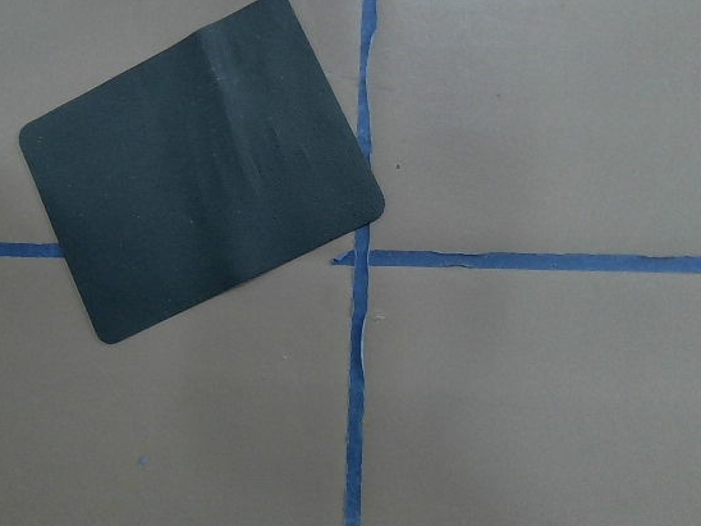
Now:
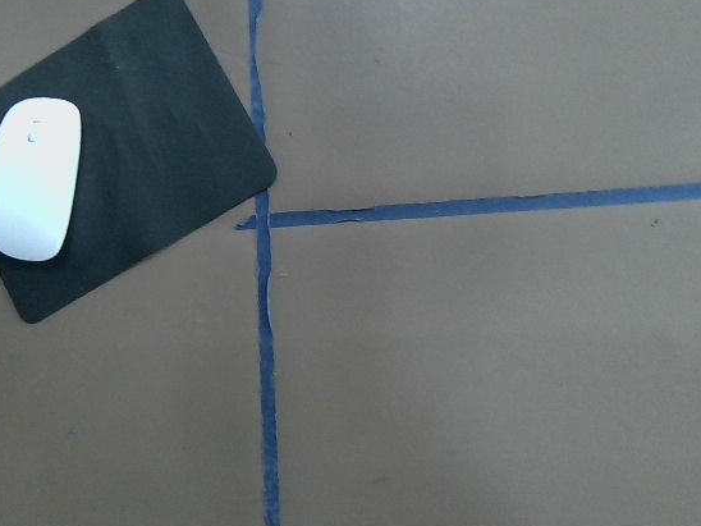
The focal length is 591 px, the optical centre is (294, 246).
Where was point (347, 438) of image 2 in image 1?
[437, 497]
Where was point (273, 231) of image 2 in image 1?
[372, 269]
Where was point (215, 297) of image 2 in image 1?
[305, 334]
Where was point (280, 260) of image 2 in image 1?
[379, 301]
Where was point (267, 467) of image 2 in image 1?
[349, 519]
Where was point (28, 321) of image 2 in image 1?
[104, 341]
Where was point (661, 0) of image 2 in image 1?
out of view
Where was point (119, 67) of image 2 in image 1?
[219, 80]
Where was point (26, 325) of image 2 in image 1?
[101, 345]
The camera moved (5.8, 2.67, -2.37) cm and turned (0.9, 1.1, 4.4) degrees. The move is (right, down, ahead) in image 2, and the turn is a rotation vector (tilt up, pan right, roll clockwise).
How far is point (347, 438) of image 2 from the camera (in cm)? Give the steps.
Match in image 1: (437, 497)
Lens distortion: small
With the camera's turn undone = (437, 497) rotated by (-0.9, -1.1, -4.4) degrees = (445, 495)
Parallax in x = 445 − 347 = 98 px
Pixels from centre = 445 − 294 = 151 px
Depth = (focal length × move right − pixels from centre × move ahead) ÷ parallax = (591 × 5.8 − 151 × (-2.37)) ÷ 98 = (3427.8 − (-357.87)) ÷ 98 = 3785.67 ÷ 98 = 38.6 cm
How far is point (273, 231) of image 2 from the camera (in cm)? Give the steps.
Match in image 1: (372, 269)
Lens distortion: small
With the camera's turn undone = (372, 269) rotated by (-0.9, -1.1, -4.4) degrees = (362, 273)
Parallax in x = 362 − 273 = 89 px
Pixels from centre = 362 − 294 = 68 px
Depth = (focal length × move right − pixels from centre × move ahead) ÷ parallax = (591 × 5.8 − 68 × (-2.37)) ÷ 89 = (3427.8 − (-161.16)) ÷ 89 = 3588.96 ÷ 89 = 40.3 cm
